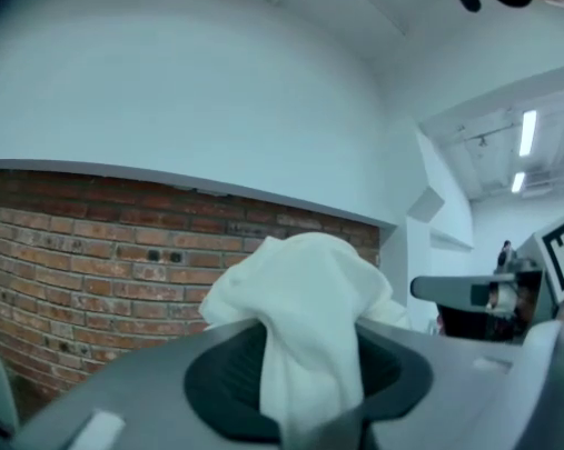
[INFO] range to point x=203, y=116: 46.5 centimetres
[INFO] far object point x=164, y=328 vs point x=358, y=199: point x=358, y=199
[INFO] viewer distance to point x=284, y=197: 56.5 centimetres
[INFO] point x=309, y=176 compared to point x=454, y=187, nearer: point x=309, y=176
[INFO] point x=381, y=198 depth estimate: 81.3 centimetres
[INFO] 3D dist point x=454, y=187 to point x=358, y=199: 302.2 centimetres
